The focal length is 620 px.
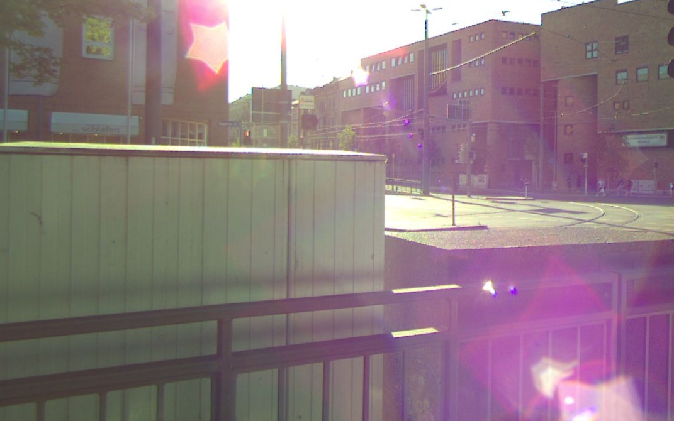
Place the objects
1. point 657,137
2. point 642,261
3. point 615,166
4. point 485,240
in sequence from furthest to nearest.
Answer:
point 615,166, point 657,137, point 485,240, point 642,261

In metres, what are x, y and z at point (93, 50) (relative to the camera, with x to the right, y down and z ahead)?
(-9.80, -6.34, 26.82)

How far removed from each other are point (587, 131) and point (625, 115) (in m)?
6.29

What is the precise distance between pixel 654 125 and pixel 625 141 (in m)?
6.35

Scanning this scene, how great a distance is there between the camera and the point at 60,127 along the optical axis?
26.4 metres

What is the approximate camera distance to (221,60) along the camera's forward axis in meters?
28.3

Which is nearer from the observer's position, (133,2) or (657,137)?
(133,2)

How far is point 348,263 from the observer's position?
1037 cm

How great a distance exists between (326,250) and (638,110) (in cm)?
6006

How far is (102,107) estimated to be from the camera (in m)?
26.9

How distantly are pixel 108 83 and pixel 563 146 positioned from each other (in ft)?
187

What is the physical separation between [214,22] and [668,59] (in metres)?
25.6

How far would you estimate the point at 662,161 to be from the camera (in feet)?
196

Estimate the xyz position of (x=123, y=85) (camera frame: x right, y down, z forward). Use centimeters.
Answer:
(-726, -419, 2259)

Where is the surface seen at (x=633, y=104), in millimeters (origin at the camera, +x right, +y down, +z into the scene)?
(31858, -10830, 62334)

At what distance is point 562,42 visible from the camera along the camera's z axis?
70.2 m

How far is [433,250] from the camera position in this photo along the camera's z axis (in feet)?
39.2

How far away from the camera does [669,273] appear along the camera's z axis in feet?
29.6

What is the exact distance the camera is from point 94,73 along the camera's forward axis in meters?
26.7

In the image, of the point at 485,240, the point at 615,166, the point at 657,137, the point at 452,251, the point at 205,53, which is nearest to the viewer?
the point at 452,251

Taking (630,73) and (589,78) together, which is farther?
(589,78)

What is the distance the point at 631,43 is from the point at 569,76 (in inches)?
346

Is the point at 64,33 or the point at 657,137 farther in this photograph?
the point at 657,137
